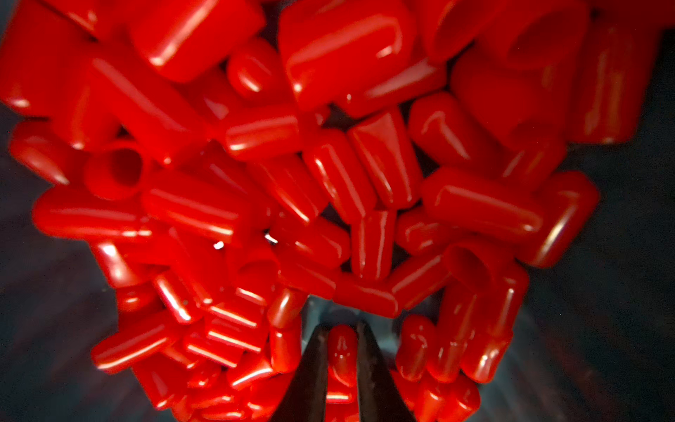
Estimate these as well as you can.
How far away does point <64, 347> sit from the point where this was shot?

Close to 73 millimetres.

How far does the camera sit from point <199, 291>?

About 62 millimetres.

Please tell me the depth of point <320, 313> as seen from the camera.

Estimated at 93 millimetres.

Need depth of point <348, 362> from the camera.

Depth: 88 millimetres.

